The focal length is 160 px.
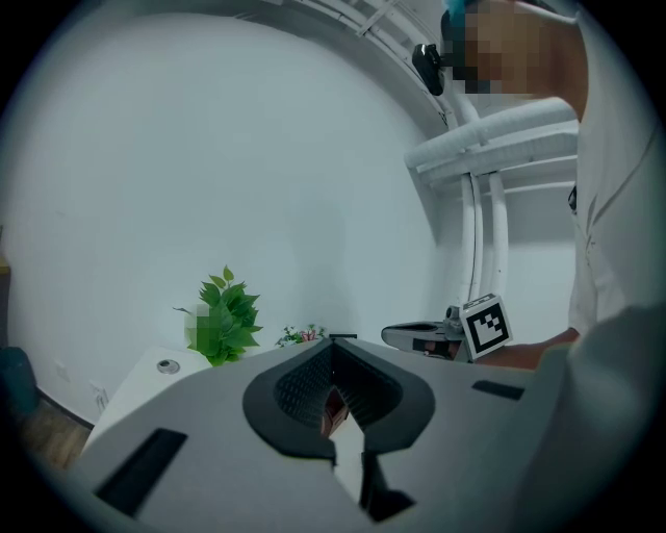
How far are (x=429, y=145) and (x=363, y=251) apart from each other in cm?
84.6

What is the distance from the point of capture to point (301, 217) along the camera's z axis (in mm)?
574

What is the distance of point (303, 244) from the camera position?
583 mm

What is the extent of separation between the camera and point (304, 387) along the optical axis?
0.240 feet

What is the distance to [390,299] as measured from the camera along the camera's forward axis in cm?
85.7

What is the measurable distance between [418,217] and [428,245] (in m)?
0.231

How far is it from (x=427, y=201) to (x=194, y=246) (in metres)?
1.425

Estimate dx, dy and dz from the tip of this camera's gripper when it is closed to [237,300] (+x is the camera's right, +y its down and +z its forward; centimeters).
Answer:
(-26.8, 4.5, 28.3)

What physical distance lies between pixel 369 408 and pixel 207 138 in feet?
2.498

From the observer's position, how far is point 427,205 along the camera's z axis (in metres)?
1.071

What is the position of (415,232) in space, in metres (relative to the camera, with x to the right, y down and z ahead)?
(0.563, -0.217, 0.974)

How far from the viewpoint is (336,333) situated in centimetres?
67.6

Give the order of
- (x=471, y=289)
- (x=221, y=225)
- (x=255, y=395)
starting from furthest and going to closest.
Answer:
(x=471, y=289) > (x=221, y=225) > (x=255, y=395)

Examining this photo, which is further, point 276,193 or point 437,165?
point 437,165

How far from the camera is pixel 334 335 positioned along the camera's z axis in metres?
0.668

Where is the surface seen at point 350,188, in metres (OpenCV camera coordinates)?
(0.085, -0.354, 0.688)

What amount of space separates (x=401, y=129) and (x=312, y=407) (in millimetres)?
1508

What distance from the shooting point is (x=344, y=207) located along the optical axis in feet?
2.215

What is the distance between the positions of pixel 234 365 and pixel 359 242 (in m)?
0.698

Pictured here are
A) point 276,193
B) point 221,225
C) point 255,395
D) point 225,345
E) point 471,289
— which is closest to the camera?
point 255,395

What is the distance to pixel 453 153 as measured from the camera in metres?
0.700

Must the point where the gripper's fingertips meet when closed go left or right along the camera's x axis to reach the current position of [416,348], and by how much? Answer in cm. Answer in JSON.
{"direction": "right", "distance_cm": 11.8}

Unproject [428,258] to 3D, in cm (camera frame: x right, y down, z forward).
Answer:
(72.5, -4.6, 107.7)

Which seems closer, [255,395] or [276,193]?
[255,395]

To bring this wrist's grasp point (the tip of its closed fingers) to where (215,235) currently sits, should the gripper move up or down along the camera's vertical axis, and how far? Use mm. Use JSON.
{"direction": "up", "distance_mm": 146}

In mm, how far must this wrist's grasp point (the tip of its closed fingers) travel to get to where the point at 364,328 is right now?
724
